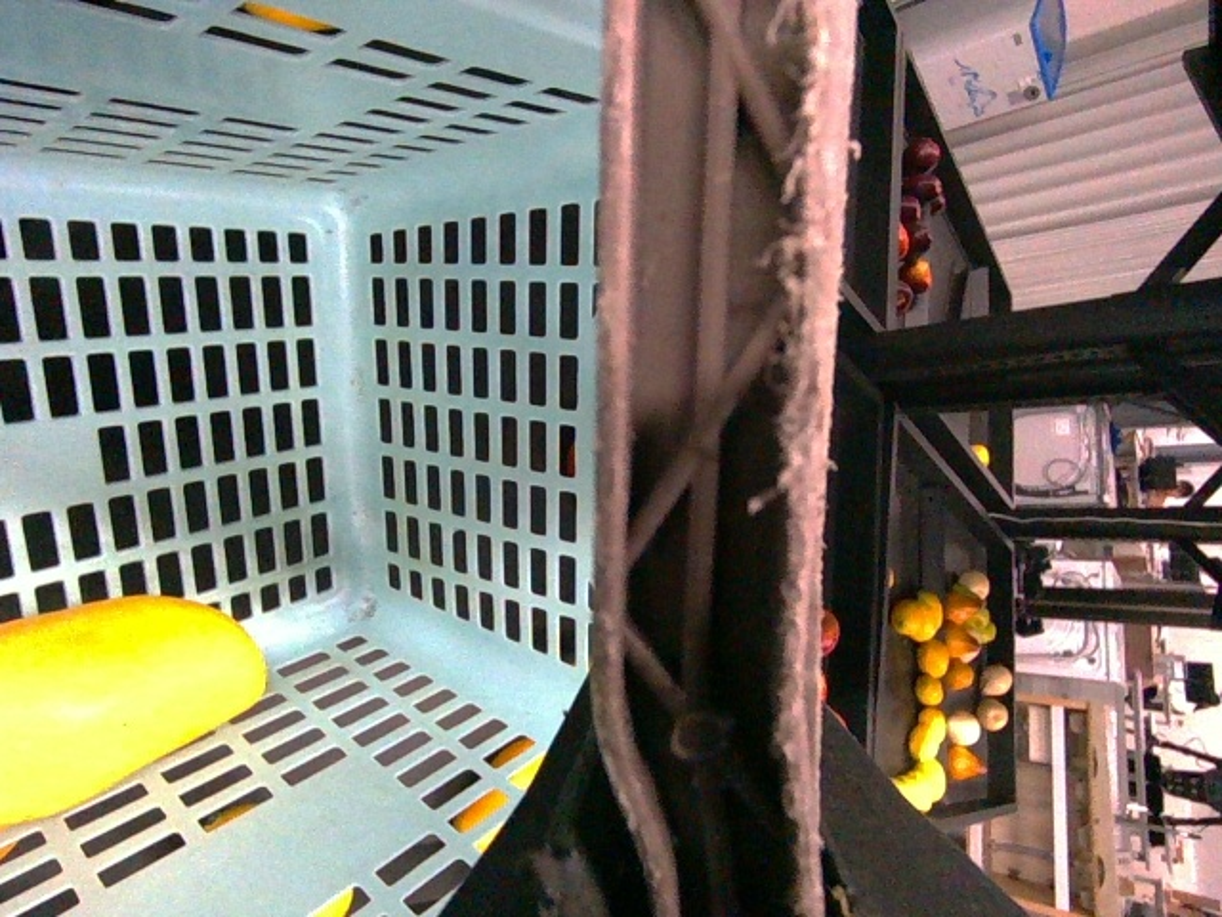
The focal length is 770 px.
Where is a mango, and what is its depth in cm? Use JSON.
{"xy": [115, 698], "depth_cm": 25.1}
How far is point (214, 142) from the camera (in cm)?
24.4
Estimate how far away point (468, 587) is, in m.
0.337
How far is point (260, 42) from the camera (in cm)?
17.2
